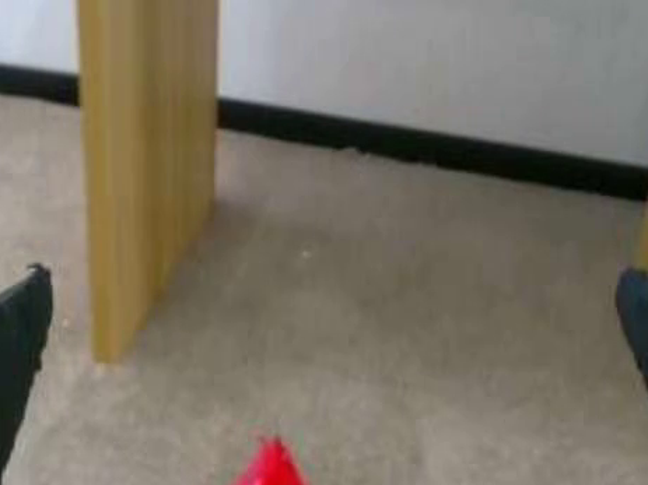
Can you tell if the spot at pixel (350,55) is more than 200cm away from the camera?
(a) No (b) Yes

(a)

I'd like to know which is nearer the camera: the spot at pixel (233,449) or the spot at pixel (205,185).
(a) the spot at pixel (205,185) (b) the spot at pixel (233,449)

(b)

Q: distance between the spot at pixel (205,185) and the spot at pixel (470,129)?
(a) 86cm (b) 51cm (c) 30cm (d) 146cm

(b)

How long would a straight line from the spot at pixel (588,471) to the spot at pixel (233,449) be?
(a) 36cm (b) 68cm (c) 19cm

(a)

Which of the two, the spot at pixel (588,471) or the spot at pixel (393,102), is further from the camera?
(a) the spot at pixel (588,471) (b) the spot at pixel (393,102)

(b)

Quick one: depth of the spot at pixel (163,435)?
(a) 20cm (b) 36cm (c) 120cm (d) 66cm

(d)

